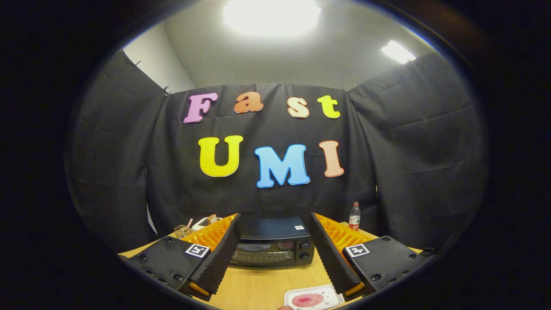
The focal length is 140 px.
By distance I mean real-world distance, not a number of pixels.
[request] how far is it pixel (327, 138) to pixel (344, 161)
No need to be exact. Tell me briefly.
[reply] 24cm
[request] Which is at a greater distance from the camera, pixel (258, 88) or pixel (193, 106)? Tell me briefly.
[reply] Pixel (258, 88), by depth.
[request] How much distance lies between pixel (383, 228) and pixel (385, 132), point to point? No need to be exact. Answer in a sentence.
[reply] It comes to 81cm.
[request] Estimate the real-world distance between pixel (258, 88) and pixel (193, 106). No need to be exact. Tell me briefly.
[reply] Close to 57cm.
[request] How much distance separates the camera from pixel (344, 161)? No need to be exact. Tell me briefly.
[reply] Roughly 99cm.
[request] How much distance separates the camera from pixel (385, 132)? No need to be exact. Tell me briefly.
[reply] Around 78cm.
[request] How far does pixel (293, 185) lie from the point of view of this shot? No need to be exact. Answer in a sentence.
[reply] The depth is 89cm.
